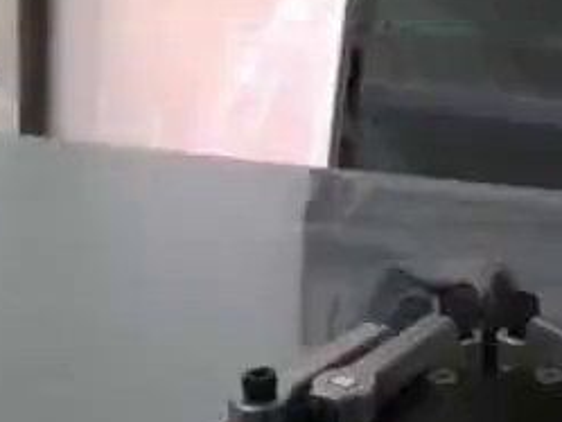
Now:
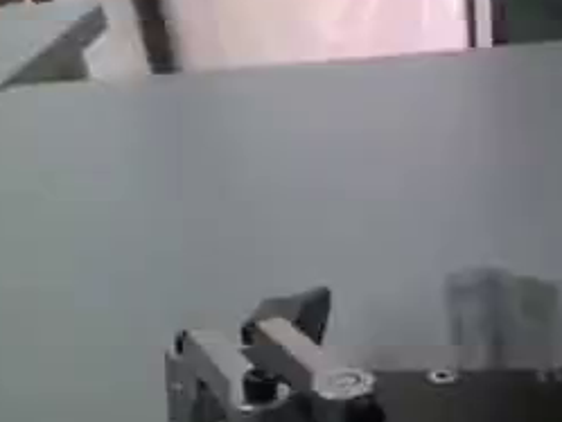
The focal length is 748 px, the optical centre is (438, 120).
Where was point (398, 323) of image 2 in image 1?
[163, 340]
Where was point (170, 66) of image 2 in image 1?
[39, 126]
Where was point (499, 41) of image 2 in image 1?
[352, 166]
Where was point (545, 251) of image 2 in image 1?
[281, 312]
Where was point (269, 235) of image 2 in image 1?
[89, 272]
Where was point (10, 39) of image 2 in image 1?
out of view
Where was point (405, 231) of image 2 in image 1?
[190, 284]
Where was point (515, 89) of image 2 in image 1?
[310, 202]
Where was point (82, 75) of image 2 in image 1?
out of view
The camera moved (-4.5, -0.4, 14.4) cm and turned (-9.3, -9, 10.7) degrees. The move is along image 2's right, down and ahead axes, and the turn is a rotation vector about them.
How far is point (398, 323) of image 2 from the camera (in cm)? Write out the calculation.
In image 1: (163, 340)
Lens distortion: small
Without the rotation = (163, 340) rotated by (9.3, 9, -10.7) degrees = (328, 240)
Parallax in y = 240 − 323 = -83 px
Pixels from centre = 240 − 120 = 120 px
Depth = (focal length × move down − pixels from centre × move ahead) / parallax = (748 × (-0.4) − 120 × 14.4) / (-83) = (-299.2 − 1728) / (-83) = -2027.2 / (-83) = 24.4 cm
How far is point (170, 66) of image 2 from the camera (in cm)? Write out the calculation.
In image 1: (39, 126)
Lens distortion: small
Without the rotation = (39, 126) rotated by (9.3, 9, -10.7) degrees = (174, 67)
Parallax in x = 174 − 170 = 4 px, too small to triangulate
Depth by eye ≈ 168.8 cm
